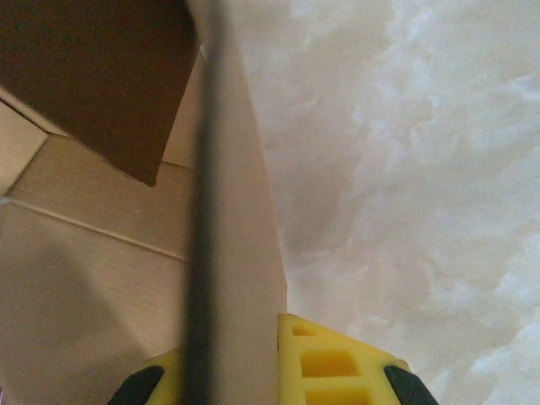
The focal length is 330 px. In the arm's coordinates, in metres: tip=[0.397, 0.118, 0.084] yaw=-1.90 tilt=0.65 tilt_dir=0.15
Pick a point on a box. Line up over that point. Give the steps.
Box: at (93, 240)
Going straight down, the gripper lands at: (321, 294)
Gap right in the picture ~ -0.116 m
Gap up in the picture ~ 0.027 m
Picture right, in the arm's axes = (cos(yaw), sin(yaw)) = (cos(-1.90), sin(-1.90)) = (-0.323, -0.946)
Picture up, in the arm's axes = (-sin(yaw), cos(yaw)) = (0.946, -0.323)
Move = gap right * picture right + gap up * picture up = -0.116 * (-0.323, -0.946) + 0.027 * (0.946, -0.323) = (0.063, 0.101) m
Goal = tip + move = (0.397, 0.118) + (0.063, 0.101) = (0.460, 0.219) m
Length of the move = sqrt(0.063**2 + 0.101**2) = 0.119 m
Already lined up (within 0.02 m)? 0.119 >= 0.02, so no
